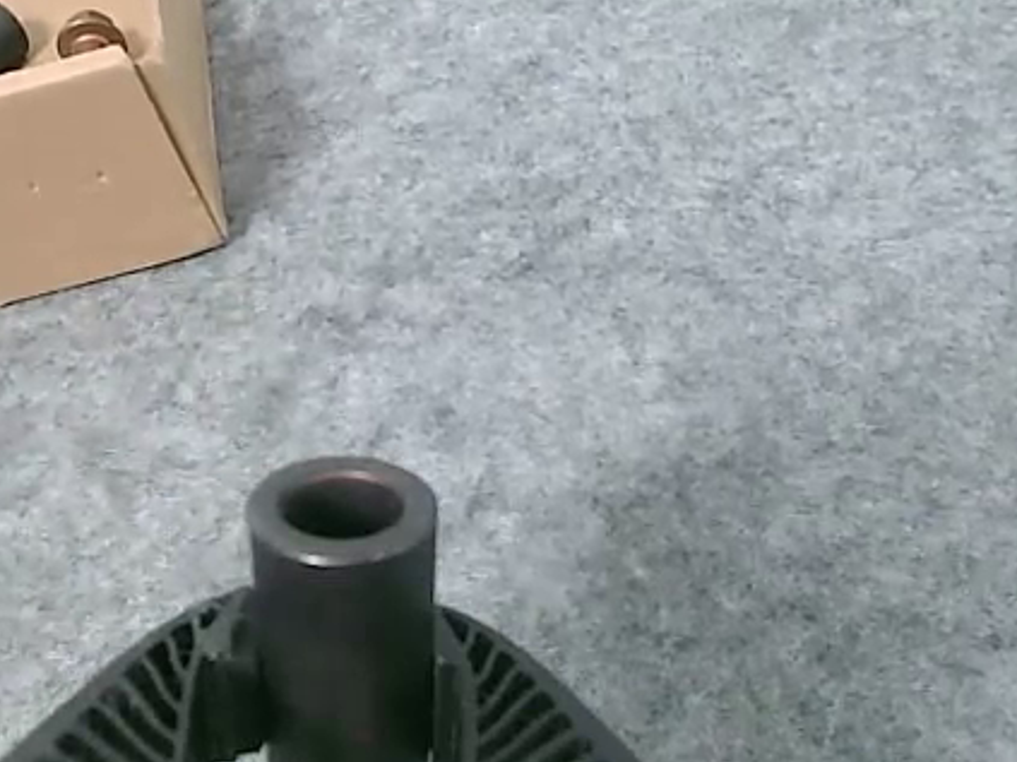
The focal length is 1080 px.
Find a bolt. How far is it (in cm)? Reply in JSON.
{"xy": [87, 30], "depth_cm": 32.8}
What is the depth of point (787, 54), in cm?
29.8
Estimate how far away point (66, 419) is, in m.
0.282
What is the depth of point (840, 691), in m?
0.217
